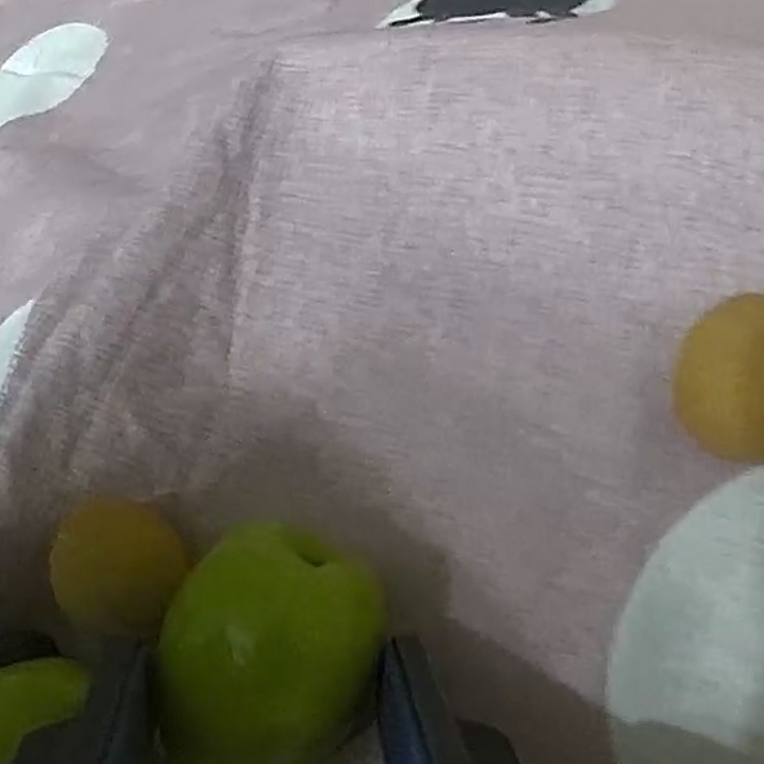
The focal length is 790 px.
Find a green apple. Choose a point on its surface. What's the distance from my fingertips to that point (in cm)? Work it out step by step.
Where the fingertips would meet: pixel (280, 680), depth ≈ 12.9 cm
Green apple: pixel (271, 636), depth ≈ 10.7 cm
Forward = object depth − fingertip depth = 10.7 − 12.9 = -2.2 cm
Right of the fingertips ≈ -0.1 cm
Down from the fingertips ≈ -1.3 cm
Straight-line distance = √(forward² + right² + down²) = √((-2.2)² + (-0.1)² + (-1.3)²) = 2.6 cm
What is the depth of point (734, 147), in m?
0.12
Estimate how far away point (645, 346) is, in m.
0.13
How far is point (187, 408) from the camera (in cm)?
16.4
